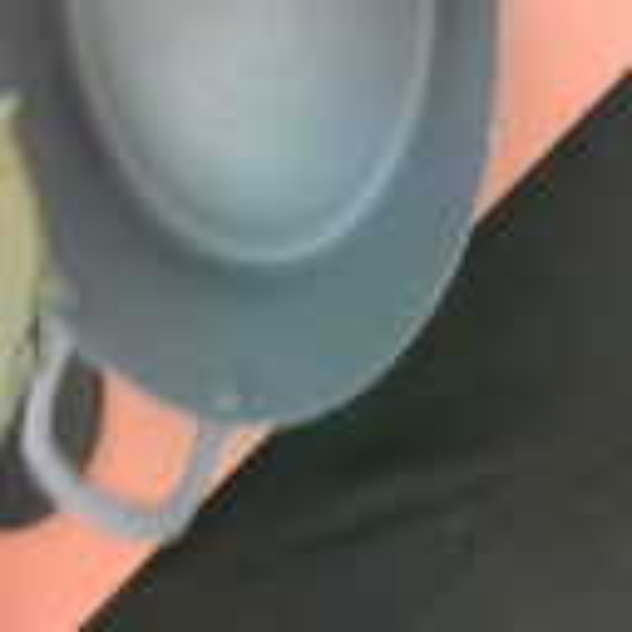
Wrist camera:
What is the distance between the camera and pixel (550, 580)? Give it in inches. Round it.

11 in

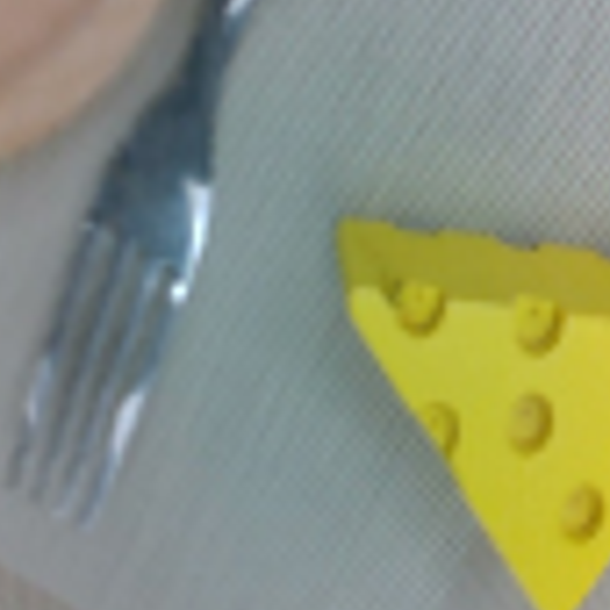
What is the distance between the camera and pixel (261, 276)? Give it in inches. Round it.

8 in

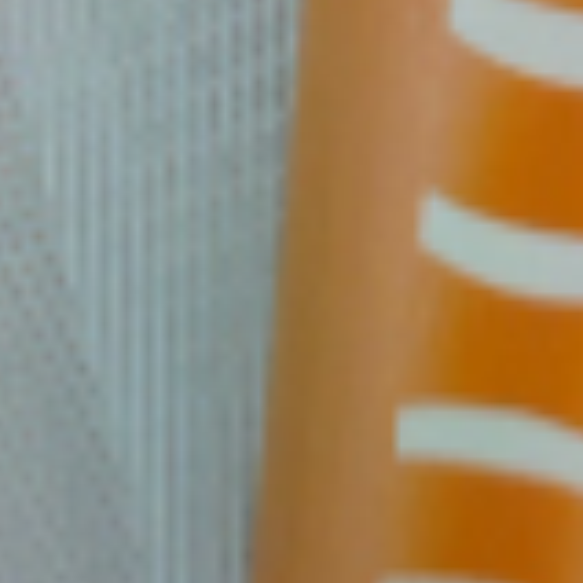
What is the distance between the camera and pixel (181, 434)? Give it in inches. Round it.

6 in

